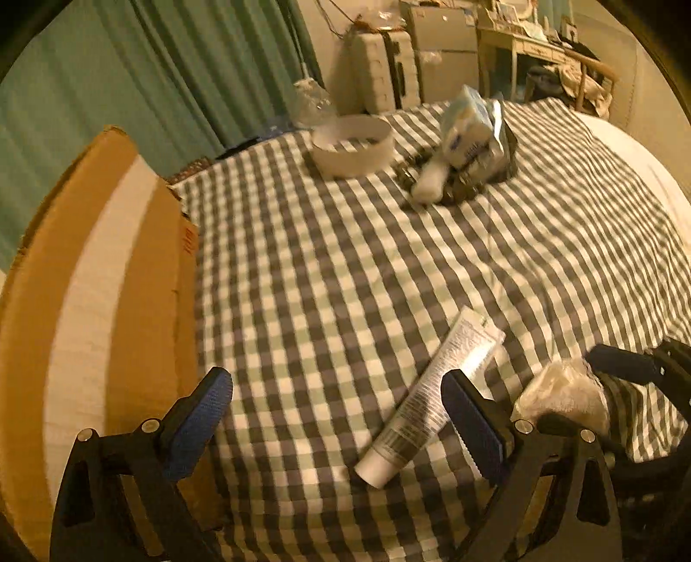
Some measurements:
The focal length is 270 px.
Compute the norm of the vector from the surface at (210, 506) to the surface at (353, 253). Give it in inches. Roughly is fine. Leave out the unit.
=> 7
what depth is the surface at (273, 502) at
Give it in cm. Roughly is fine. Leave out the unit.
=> 12
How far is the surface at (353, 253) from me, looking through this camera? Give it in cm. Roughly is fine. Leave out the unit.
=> 18
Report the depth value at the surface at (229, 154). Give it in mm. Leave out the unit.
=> 1613
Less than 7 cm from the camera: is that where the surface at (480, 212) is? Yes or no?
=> no
